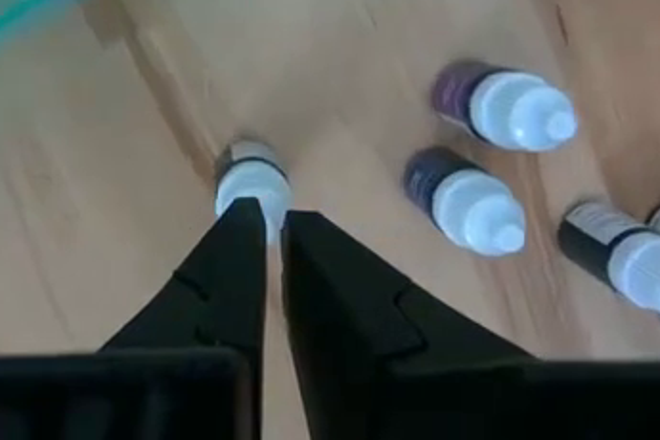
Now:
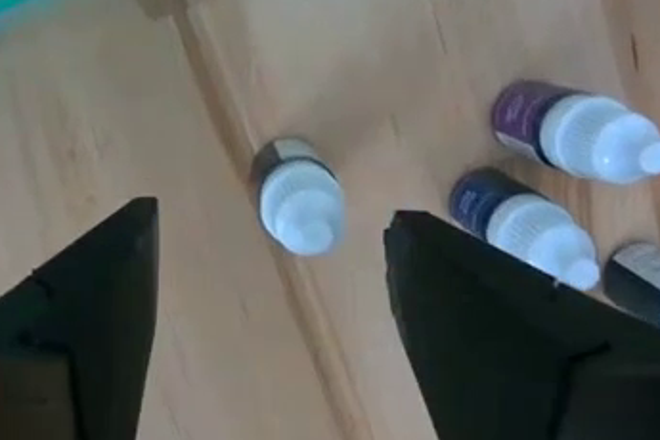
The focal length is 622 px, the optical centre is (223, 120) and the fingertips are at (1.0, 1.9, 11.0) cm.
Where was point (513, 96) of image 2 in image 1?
[448, 78]
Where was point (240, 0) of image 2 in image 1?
[185, 17]
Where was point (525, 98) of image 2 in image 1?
[456, 79]
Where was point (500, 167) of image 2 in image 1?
[447, 144]
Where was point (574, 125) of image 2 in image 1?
[493, 102]
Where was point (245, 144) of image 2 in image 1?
[206, 151]
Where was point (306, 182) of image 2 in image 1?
[255, 181]
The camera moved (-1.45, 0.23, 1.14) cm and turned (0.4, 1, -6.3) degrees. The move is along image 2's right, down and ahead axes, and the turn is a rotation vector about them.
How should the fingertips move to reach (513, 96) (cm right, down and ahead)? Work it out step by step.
Match in image 1: (448, 78)
Lens distortion: small
Corrected for the turn = (448, 78) rotated by (-0.4, -1, 6.3) degrees = (439, 107)
Parallax in x = 439 - 513 = -74 px
Pixels from centre = 439 - 223 = 216 px
Depth = (focal length * move right - pixels from centre * move ahead) / parallax = (622 * (-1.45) - 216 * 1.14) / (-74) = (-901.9 - 246.24) / (-74) = -1148.14 / (-74) = 15.5 cm
Right of the camera = (x - centre x) * depth / focal length = (513 - 223) * 15.5 / 622 = 7.2 cm
Down from the camera = (y - centre y) * depth / focal length = (96 - 120) * 15.5 / 622 = -0.6 cm
From the fingertips = (right, down, depth) - fingertips = (7.2, -0.6, 15.5) - (1.0, 1.9, 11.0) = (6.2, -2.5, 4.5) cm
Between the fingers? no
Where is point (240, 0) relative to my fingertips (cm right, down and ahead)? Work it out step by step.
Match in image 1: (185, 17)
Lens distortion: small
Corrected for the turn = (185, 17) rotated by (-0.4, -1, 6.3) degrees = (185, 17)
Parallax in x = 185 - 240 = -55 px
Pixels from centre = 185 - 223 = -38 px
Depth = (focal length * move right - pixels from centre * move ahead) / parallax = (622 * (-1.45) - (-38) * 1.14) / (-55) = (-901.9 - (-43.32)) / (-55) = -858.58 / (-55) = 15.6 cm
Right of the camera = (x - centre x) * depth / focal length = (240 - 223) * 15.6 / 622 = 0.4 cm
Down from the camera = (y - centre y) * depth / focal length = (0 - 120) * 15.6 / 622 = -3.0 cm
From the fingertips = (right, down, depth) - fingertips = (0.4, -3.0, 15.6) - (1.0, 1.9, 11.0) = (-0.6, -4.9, 4.6) cm
Between the fingers? no
